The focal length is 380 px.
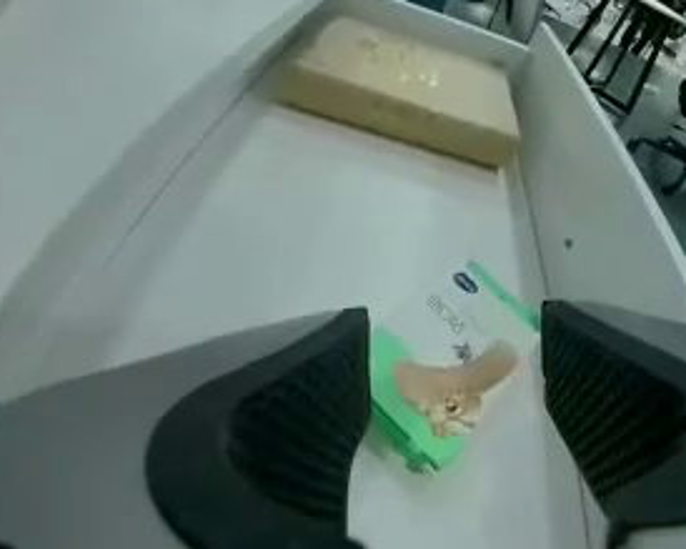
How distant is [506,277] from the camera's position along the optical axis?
0.868 feet

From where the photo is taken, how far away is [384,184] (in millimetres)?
291

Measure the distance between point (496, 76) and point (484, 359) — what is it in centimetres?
30.8

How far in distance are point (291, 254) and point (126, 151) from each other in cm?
14.7

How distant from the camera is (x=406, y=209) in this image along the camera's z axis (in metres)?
0.282

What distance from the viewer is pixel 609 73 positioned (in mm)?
1948

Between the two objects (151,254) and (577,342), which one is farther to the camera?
(151,254)

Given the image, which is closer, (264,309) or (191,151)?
(264,309)

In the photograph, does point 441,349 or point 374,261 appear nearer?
point 441,349

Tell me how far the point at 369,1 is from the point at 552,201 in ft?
0.974

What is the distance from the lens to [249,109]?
0.305 metres

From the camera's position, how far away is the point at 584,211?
0.227 m

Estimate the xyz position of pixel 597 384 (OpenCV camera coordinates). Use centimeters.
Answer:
(4.9, 2.6, 7.0)

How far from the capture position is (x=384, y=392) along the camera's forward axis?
193 millimetres

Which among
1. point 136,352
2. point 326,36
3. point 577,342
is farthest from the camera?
point 326,36

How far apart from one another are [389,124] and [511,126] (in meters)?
0.113

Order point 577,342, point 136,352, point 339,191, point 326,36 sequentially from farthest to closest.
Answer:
1. point 326,36
2. point 339,191
3. point 136,352
4. point 577,342

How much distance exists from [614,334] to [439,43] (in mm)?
399

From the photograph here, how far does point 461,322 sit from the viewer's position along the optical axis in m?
0.218

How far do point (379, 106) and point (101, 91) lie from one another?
0.758 ft

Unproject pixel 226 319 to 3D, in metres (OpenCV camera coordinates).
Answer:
(-0.062, 0.025, 0.219)

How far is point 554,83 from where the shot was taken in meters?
0.288

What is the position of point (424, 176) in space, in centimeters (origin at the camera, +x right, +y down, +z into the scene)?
(6.6, -7.9, 30.3)
